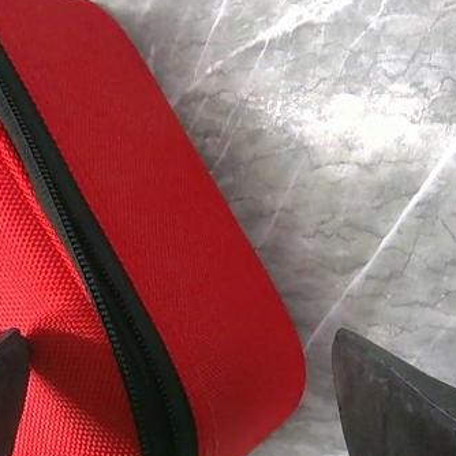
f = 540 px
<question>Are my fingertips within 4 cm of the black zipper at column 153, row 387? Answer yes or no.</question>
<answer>yes</answer>
